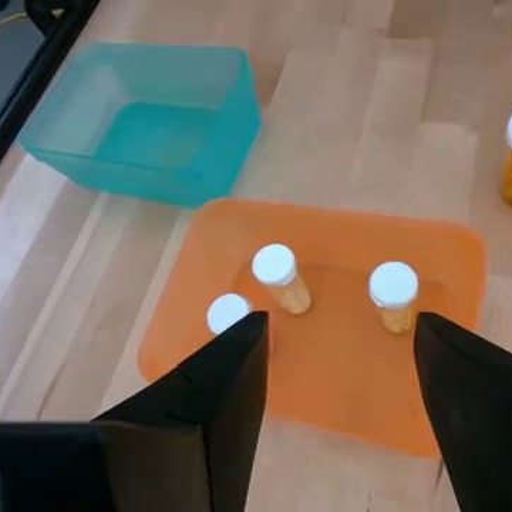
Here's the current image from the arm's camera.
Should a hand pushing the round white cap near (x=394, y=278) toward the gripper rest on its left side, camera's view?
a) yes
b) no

b

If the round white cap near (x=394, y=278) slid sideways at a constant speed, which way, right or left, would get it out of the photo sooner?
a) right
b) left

a

